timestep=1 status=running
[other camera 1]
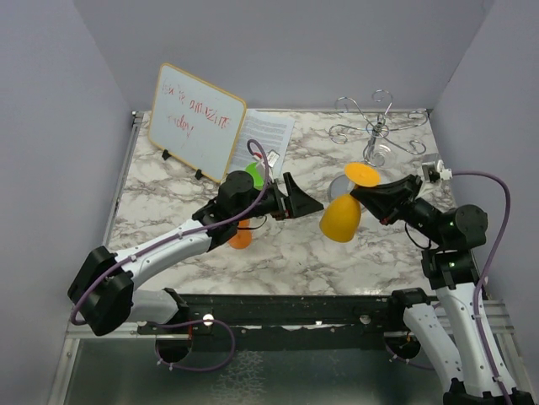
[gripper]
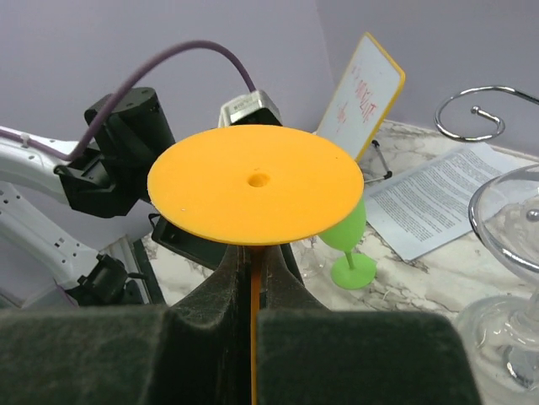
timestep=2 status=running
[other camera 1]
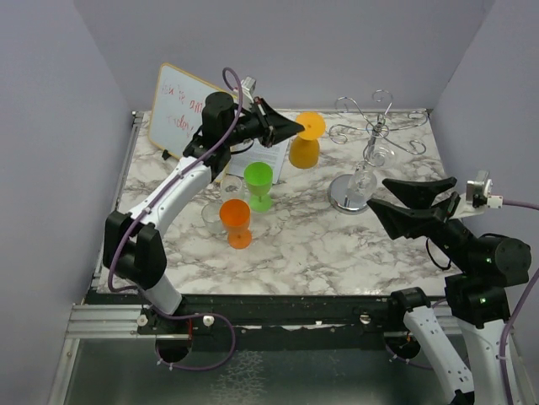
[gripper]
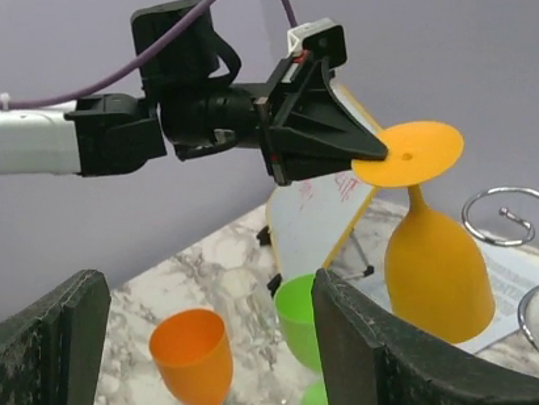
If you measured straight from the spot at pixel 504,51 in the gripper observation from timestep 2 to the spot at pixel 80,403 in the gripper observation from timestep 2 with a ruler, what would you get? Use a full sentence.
distance from the spot at pixel 504,51 in the gripper observation from timestep 2 to the spot at pixel 80,403 in the gripper observation from timestep 2 is roughly 29.2 inches

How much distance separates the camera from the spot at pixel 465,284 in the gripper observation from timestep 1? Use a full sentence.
The spot at pixel 465,284 in the gripper observation from timestep 1 sits 18.7 inches from the camera.

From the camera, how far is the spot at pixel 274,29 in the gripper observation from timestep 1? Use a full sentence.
The camera's distance to the spot at pixel 274,29 in the gripper observation from timestep 1 comes out to 33.5 inches.

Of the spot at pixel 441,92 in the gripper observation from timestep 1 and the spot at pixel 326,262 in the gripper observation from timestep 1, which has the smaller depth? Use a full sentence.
Measured from the camera, the closer of the spot at pixel 441,92 in the gripper observation from timestep 1 and the spot at pixel 326,262 in the gripper observation from timestep 1 is the spot at pixel 326,262 in the gripper observation from timestep 1.

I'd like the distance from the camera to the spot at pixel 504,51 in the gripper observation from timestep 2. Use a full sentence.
The estimated depth of the spot at pixel 504,51 in the gripper observation from timestep 2 from the camera is 28.2 inches.

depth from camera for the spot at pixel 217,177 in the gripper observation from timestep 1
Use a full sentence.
The camera sees the spot at pixel 217,177 in the gripper observation from timestep 1 at a depth of 4.4 inches.

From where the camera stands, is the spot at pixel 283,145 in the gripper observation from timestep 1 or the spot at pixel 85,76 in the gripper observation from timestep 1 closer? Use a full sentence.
In the comparison between the spot at pixel 283,145 in the gripper observation from timestep 1 and the spot at pixel 85,76 in the gripper observation from timestep 1, the closer to the camera is the spot at pixel 283,145 in the gripper observation from timestep 1.

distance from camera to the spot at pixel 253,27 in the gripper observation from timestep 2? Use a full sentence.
The image puts the spot at pixel 253,27 in the gripper observation from timestep 2 at a depth of 40.7 inches.

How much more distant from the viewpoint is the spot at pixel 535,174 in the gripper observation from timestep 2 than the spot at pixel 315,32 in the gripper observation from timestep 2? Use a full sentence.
Relative to the spot at pixel 315,32 in the gripper observation from timestep 2, the spot at pixel 535,174 in the gripper observation from timestep 2 is further back by 12.0 inches.

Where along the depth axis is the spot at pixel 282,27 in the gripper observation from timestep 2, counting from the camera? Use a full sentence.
The spot at pixel 282,27 in the gripper observation from timestep 2 appears at a camera distance of 40.1 inches.

